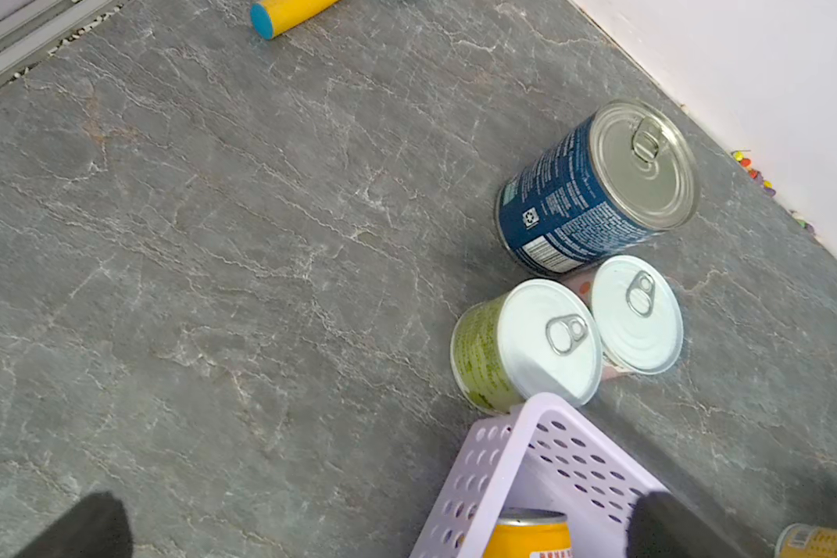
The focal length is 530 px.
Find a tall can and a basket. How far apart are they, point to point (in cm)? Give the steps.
Tall can: at (605, 191), depth ≈ 31.5 cm
Basket: at (574, 460), depth ≈ 31.2 cm
Difference across the image ≈ 15.1 cm
Depth difference = 31.5 - 31.2 = 0.3 cm
Total distance = √(difference across the image² + depth difference²) = √(15.1² + 0.3²) = 15.1 cm
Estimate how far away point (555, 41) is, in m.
0.510
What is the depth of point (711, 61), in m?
0.526
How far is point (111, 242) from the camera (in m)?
0.315
